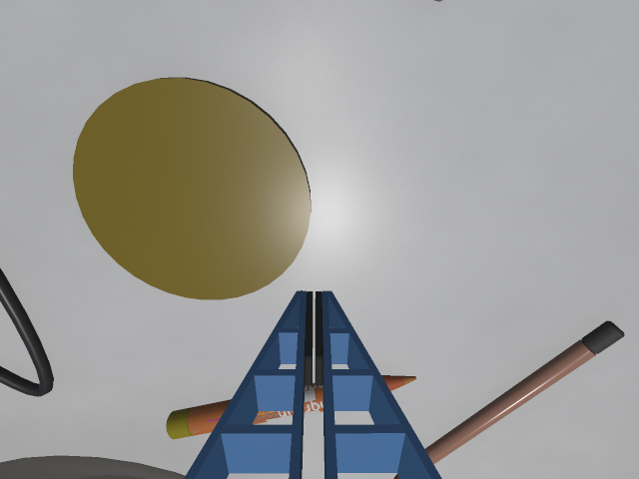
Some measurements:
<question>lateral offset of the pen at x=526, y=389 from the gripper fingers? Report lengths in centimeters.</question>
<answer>Probably 10.2 cm right.</answer>
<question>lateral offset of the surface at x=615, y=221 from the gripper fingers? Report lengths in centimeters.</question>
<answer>Probably 11.8 cm right.</answer>
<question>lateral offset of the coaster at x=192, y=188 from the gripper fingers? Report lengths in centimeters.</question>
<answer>Probably 4.5 cm left.</answer>
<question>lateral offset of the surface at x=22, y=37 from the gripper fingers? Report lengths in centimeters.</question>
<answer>Probably 9.3 cm left.</answer>
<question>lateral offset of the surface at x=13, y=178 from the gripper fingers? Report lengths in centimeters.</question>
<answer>Probably 11.4 cm left.</answer>
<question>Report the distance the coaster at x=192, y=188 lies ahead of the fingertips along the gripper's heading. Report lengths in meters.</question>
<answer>0.019 m in the pointing direction.</answer>
